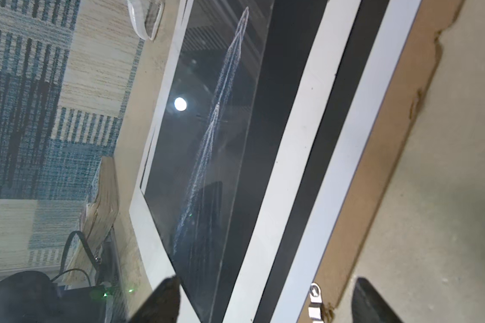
- State the up/down offset of the brown backing board at [370, 168] from the gripper's pointing line in the gripper frame. Use a full sentence.
- To bring the jaws onto the brown backing board at [370, 168] vertically in the wrist view, the gripper should travel 0.008m up.
- For alignment with the brown backing board at [370, 168], would you move the gripper left or right? Use a full sentence.
- With the gripper as reference, the brown backing board at [370, 168] sits to the right.
- tcp to the brown backing board at [370, 168] along the approach axis, how far
Use a full sentence.
- The approach-axis offset between the TCP and the brown backing board at [370, 168] is 0.059m.
